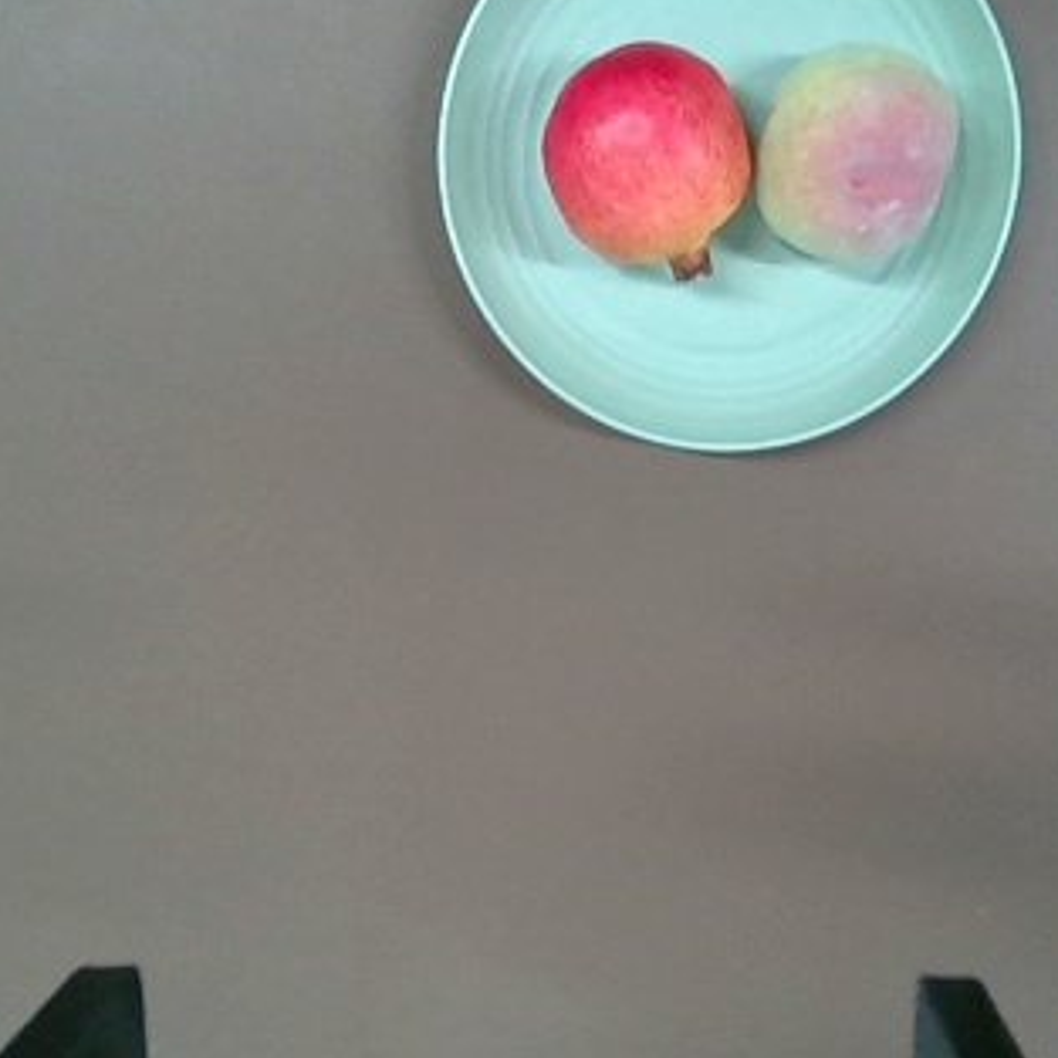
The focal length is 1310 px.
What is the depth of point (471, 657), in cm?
57.0
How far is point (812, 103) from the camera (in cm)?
46.6
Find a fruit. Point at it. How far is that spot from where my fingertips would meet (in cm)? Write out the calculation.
Where the fingertips would meet: pixel (541, 1005), depth ≈ 16.4 cm
Fruit: pixel (643, 133), depth ≈ 45.0 cm
Ahead = object depth - fingertip depth = 45.0 - 16.4 = 28.6 cm
Right of the fingertips ≈ 1.7 cm
Down from the fingertips ≈ -19.6 cm
Straight-line distance = sqrt(ahead^2 + right^2 + down^2) = sqrt(28.6^2 + 1.7^2 + (-19.6)^2) = 34.7 cm
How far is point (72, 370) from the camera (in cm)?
54.4
